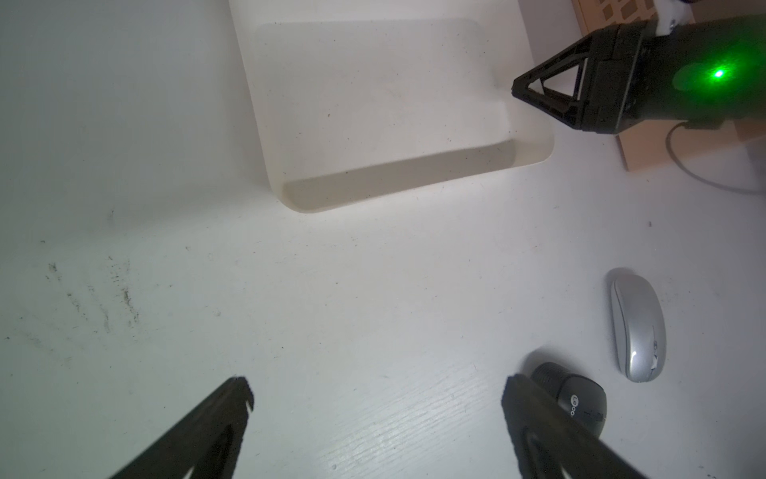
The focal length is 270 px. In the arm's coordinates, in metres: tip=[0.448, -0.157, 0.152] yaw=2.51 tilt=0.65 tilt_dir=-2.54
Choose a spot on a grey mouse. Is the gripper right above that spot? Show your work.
Grey mouse: at (636, 311)
Going straight down, the gripper lands at: (339, 321)
Gap right in the image ≈ 0.331 m
Gap up in the image ≈ -0.002 m
Image right, in the arm's axes = (cos(yaw), sin(yaw)) = (cos(2.51), sin(2.51)) = (-0.807, 0.590)
Image up, in the arm's axes = (-sin(yaw), cos(yaw)) = (-0.590, -0.807)
Move = gap right × image right + gap up × image up = 0.331 × (-0.807, 0.590) + (-0.002) × (-0.590, -0.807) = (-0.266, 0.197) m
Target = tip + move = (0.448, -0.157) + (-0.266, 0.197) = (0.182, 0.040) m
Distance to move = √((-0.266)² + 0.197²) = 0.331 m
Lined up (within 0.02 m)? 0.331 ≥ 0.02, so no
